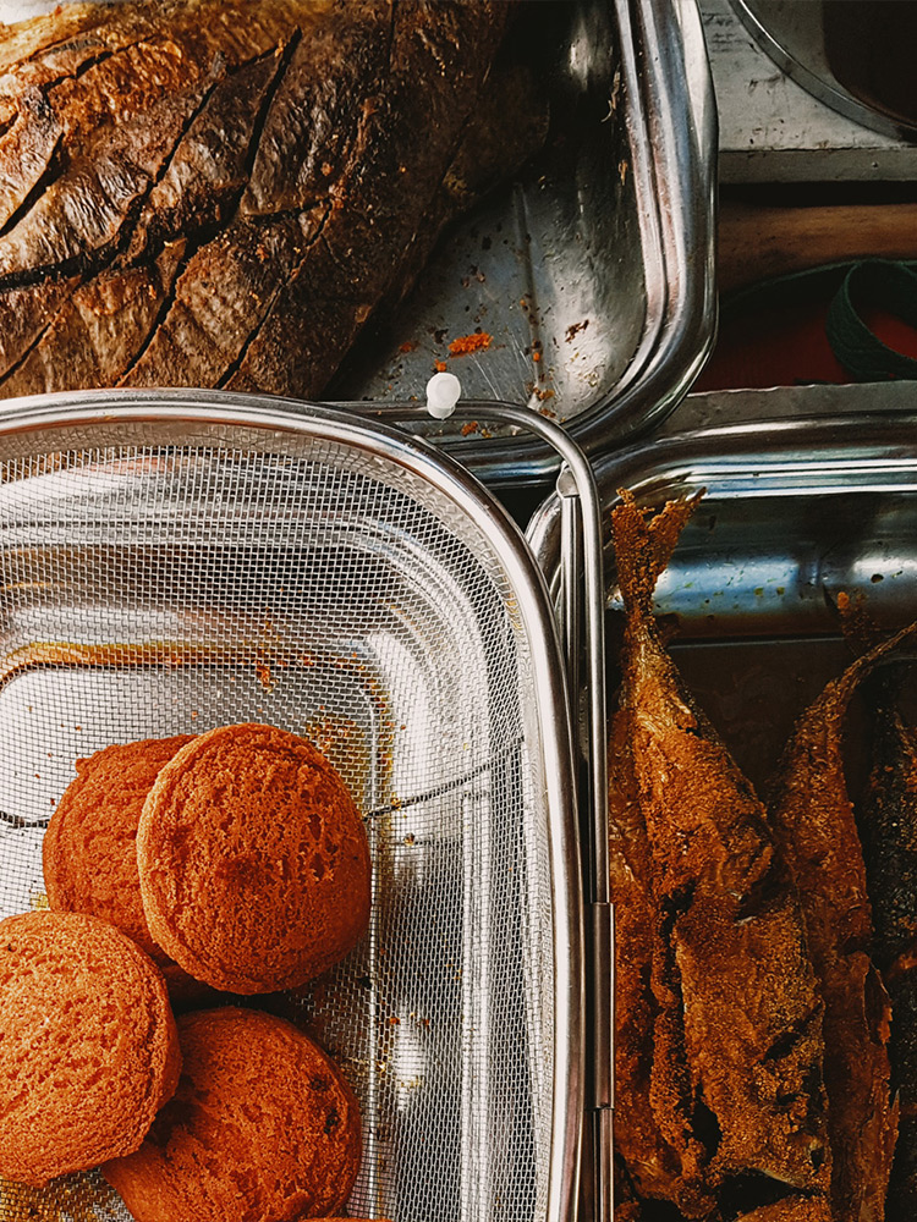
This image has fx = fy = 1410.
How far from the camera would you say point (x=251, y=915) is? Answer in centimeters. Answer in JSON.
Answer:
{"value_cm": 37.9}
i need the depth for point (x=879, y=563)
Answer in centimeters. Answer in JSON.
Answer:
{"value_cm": 50.7}
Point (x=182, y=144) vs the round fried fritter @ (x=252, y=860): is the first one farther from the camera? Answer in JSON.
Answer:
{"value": true}
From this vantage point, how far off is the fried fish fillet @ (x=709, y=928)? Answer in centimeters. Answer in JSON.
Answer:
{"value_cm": 39.4}
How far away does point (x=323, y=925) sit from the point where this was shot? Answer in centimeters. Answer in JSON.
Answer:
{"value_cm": 38.9}
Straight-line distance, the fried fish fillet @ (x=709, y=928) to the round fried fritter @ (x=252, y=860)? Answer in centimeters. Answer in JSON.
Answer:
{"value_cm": 12.8}
